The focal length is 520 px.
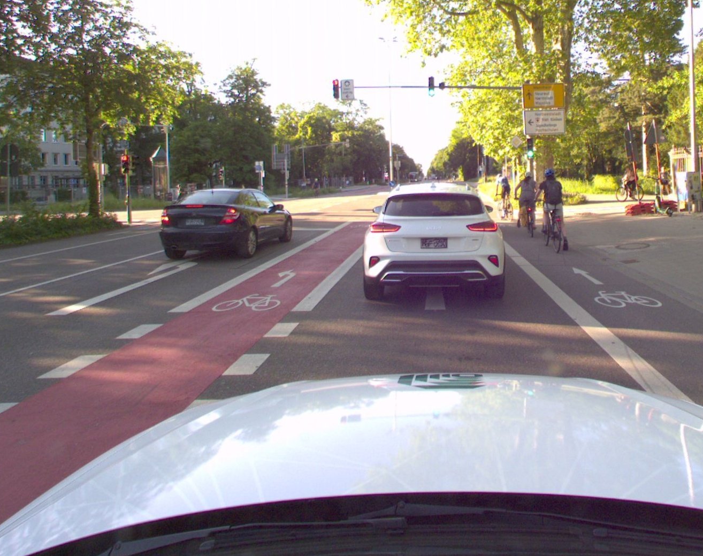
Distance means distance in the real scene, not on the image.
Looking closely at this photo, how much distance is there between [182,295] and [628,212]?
45.8 feet

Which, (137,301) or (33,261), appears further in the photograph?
(33,261)

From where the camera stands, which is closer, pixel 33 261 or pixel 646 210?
pixel 33 261

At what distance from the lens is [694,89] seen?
13.8m

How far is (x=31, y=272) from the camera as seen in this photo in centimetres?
1090

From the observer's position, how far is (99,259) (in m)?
12.1

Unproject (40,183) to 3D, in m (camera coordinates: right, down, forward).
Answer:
(-41.29, -13.27, 76.94)

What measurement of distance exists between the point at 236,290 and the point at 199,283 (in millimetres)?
927

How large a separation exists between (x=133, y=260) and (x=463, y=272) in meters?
7.74

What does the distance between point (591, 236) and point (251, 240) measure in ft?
26.3

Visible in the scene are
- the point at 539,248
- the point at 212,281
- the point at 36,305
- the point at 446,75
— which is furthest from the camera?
the point at 446,75

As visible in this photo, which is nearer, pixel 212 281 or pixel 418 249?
pixel 418 249

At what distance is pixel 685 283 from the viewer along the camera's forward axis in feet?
22.3

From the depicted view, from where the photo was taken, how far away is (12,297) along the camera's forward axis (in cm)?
825

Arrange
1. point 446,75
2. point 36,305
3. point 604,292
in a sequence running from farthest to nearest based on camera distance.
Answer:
point 446,75 > point 36,305 > point 604,292

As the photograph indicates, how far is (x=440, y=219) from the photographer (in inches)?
241

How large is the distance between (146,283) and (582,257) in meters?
7.62

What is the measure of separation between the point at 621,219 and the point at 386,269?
11.5m

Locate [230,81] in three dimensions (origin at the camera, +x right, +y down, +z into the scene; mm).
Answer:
(-14344, -23524, 62721)

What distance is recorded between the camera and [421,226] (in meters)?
6.11

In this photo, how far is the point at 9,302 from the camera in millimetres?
7868

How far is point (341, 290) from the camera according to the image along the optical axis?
24.7ft

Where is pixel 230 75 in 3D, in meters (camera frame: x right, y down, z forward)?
(-14.19, -23.89, 61.85)
